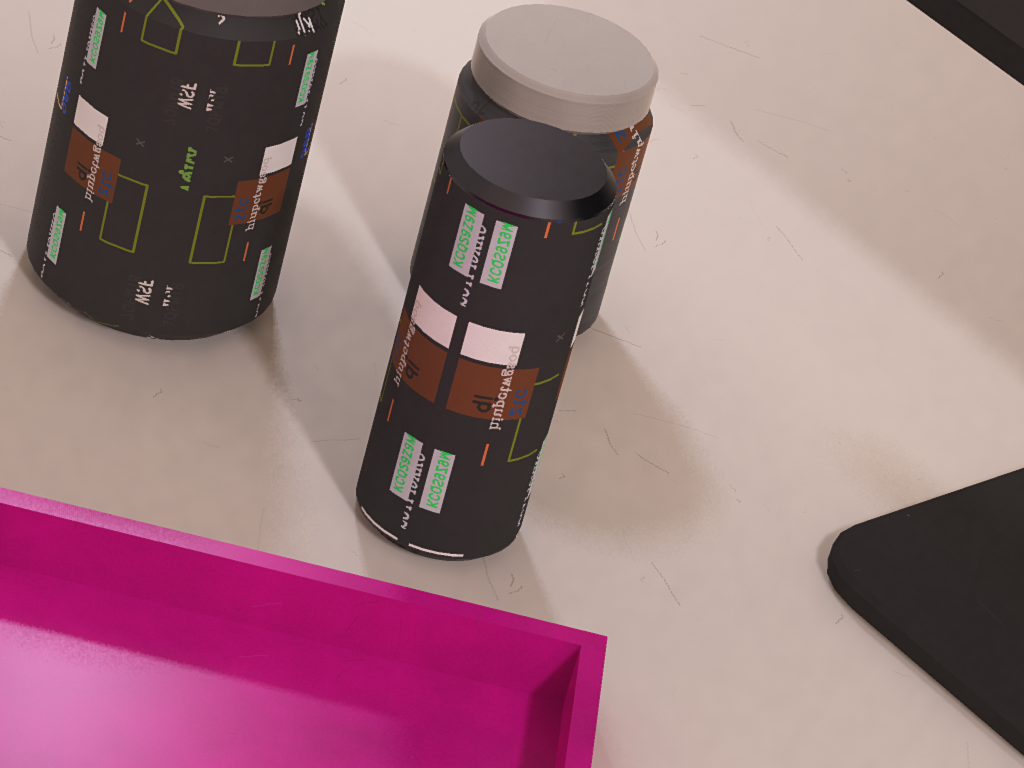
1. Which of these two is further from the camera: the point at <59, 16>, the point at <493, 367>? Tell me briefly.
The point at <59, 16> is the more distant one.
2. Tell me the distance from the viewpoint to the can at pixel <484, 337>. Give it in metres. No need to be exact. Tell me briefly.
It's roughly 1.2 metres from the lens.
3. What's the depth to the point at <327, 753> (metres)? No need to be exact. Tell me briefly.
1.2 metres, roughly.
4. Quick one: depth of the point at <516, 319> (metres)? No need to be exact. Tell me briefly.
About 1.2 metres from the camera.
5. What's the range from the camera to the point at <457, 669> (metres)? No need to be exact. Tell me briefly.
That's 1.2 metres.
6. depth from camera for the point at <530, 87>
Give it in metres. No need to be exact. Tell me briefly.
Estimated at 1.3 metres.
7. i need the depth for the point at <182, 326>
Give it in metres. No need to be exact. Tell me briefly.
Maybe 1.4 metres.
